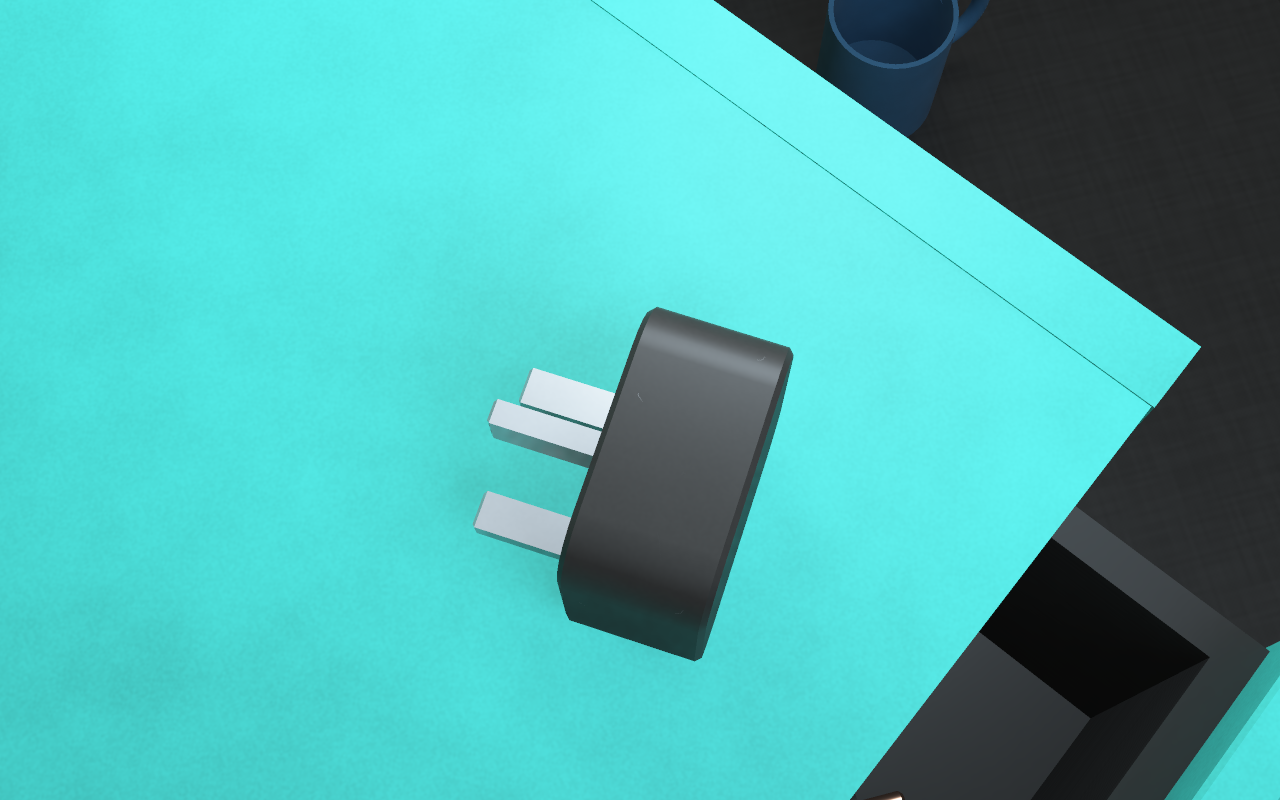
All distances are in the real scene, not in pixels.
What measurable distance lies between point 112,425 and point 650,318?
0.336ft

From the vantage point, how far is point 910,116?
3.323ft

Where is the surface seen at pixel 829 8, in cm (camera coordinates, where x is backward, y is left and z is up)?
(-96.1, -10.9, 22.5)

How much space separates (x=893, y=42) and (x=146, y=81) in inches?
31.73

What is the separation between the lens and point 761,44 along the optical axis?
30.9 cm

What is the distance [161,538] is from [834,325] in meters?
0.121

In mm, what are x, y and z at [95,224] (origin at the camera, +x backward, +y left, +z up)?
(-300, 98, 31)

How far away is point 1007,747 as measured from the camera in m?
0.395

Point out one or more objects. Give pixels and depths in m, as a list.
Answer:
- charger [649,477]: 0.238 m

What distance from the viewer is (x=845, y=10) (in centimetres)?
101.0

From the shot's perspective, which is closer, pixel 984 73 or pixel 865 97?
pixel 865 97

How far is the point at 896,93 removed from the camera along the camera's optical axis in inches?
38.46

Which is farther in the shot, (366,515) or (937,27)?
(937,27)

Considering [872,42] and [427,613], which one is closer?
[427,613]

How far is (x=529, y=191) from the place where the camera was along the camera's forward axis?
0.987 ft

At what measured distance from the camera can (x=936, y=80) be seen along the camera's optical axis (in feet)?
3.256

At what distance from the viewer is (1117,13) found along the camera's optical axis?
1.067m

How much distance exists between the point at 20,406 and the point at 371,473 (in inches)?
2.47
